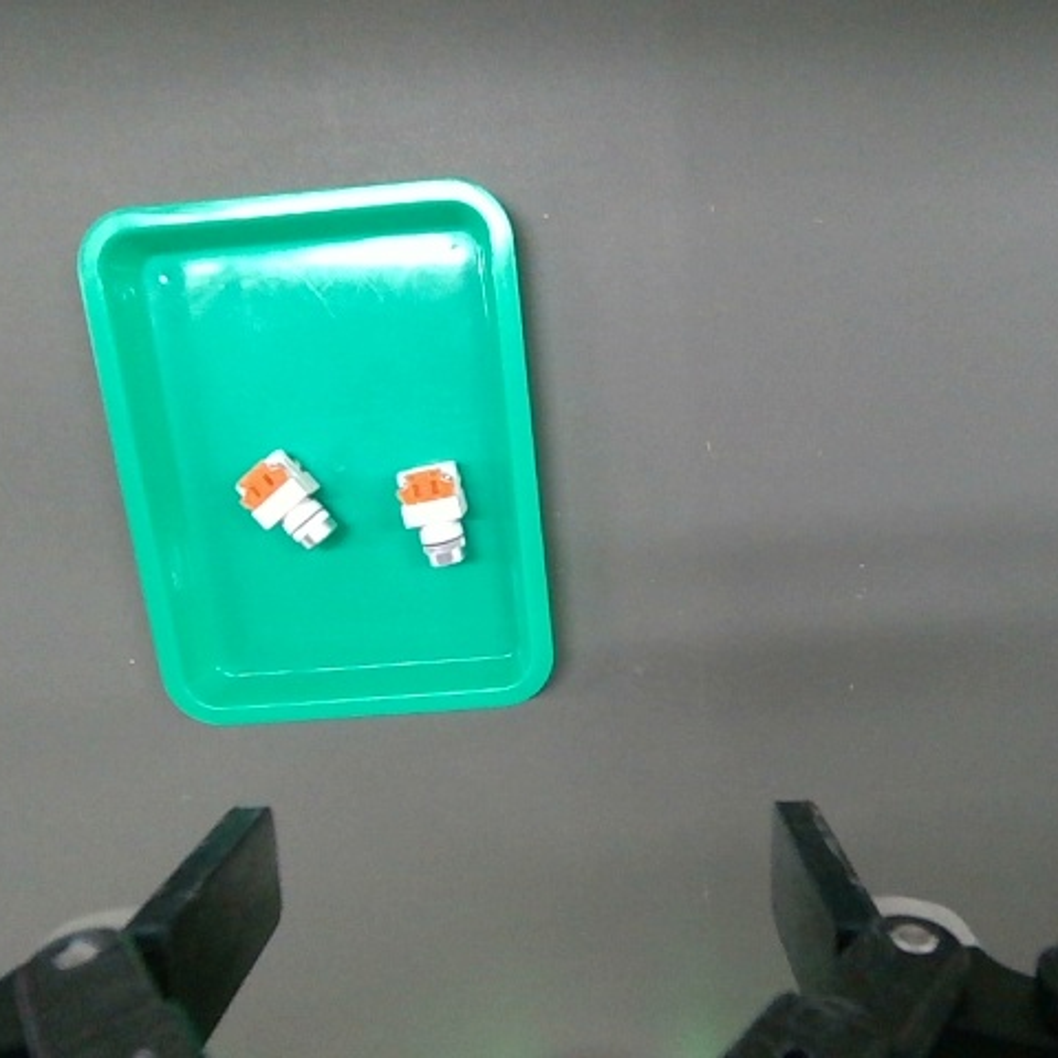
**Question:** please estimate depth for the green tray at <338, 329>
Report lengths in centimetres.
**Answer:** around 54.5 cm

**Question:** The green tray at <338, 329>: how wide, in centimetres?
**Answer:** around 26.3 cm

